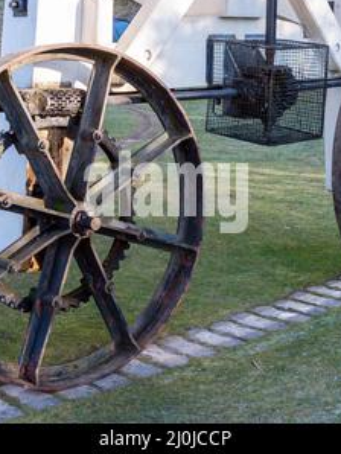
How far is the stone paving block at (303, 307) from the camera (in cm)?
471.5
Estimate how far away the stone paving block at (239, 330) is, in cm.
436.3
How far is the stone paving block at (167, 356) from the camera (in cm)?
402.0
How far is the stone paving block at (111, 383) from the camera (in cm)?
371.9
